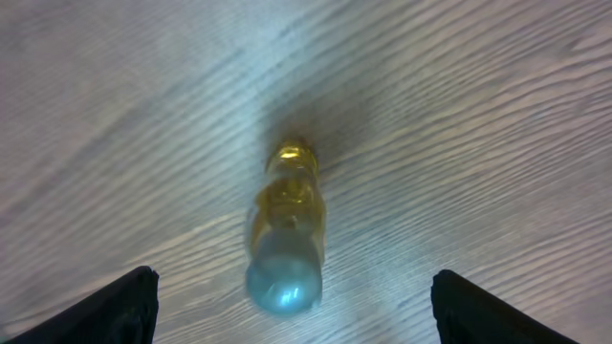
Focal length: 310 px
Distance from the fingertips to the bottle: 40 millimeters.
